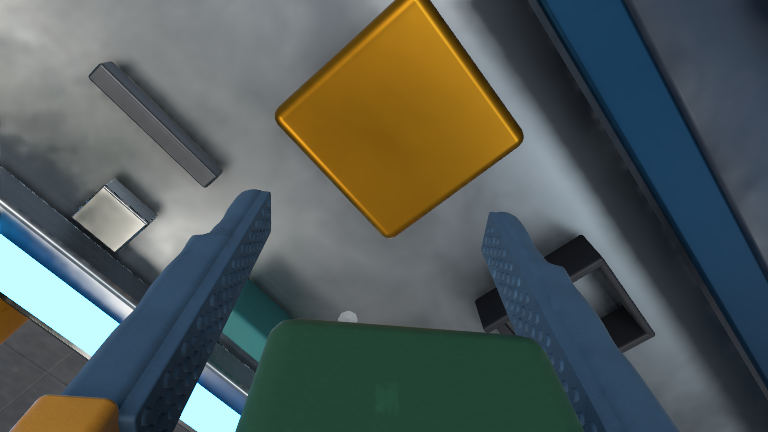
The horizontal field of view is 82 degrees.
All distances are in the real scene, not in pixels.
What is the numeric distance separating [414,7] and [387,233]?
0.109m

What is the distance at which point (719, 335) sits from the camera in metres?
0.348

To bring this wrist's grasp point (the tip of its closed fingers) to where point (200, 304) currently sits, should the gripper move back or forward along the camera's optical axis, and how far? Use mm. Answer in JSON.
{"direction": "back", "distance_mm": 68}

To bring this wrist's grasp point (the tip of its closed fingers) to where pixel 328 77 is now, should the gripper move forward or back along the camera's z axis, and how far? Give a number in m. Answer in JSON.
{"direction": "forward", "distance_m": 0.034}

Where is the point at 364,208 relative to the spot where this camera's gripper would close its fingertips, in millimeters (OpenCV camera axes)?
(-8, -6, 61)

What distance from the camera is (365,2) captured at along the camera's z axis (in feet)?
0.813

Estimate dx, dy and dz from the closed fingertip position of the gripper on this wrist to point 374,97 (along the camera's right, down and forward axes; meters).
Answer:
(-0.003, -0.057, 0.037)

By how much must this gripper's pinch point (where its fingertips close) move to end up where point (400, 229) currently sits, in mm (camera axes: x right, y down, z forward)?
(11, 5, 67)

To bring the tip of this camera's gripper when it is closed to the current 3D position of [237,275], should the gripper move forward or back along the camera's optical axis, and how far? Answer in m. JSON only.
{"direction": "back", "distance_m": 0.044}

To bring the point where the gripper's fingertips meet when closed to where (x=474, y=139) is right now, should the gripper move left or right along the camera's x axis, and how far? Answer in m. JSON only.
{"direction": "right", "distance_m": 0.045}

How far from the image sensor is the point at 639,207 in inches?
11.86

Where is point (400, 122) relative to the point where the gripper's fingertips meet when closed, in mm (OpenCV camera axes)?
(10, -46, 42)

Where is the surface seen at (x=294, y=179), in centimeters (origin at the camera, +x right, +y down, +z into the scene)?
(-5.9, -2.4, 29.2)

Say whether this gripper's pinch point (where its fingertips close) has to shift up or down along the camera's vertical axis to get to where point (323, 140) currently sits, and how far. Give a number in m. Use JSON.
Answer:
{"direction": "up", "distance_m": 0.038}

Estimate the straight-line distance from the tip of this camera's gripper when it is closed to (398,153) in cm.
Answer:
5.9

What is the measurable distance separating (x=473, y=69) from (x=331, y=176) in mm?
84

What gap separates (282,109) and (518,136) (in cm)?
11.3

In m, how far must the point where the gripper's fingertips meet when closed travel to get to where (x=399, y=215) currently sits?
0.064

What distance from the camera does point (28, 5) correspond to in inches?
9.75

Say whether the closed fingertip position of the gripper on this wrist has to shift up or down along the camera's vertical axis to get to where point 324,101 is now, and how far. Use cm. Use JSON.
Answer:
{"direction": "up", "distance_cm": 5.5}
